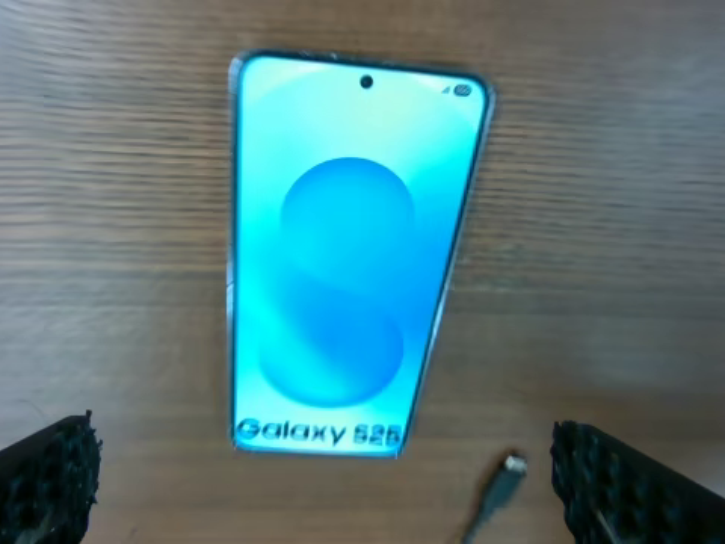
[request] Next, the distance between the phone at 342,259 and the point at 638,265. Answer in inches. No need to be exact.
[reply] About 4 in apart.
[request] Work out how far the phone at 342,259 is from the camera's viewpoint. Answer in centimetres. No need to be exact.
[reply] Depth: 16 cm.
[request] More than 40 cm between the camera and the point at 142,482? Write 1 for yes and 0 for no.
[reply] 0
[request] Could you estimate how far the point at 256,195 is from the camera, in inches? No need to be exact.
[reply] The depth is 6 in.
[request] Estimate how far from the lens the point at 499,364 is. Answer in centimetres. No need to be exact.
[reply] 20 cm or so.
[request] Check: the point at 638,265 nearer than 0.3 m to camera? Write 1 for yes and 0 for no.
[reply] 1
